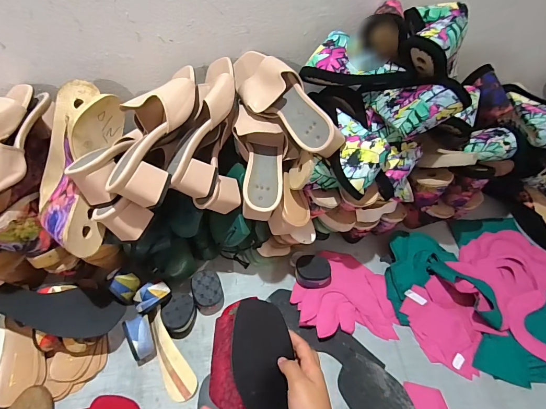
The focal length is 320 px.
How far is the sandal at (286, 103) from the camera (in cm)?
51.3
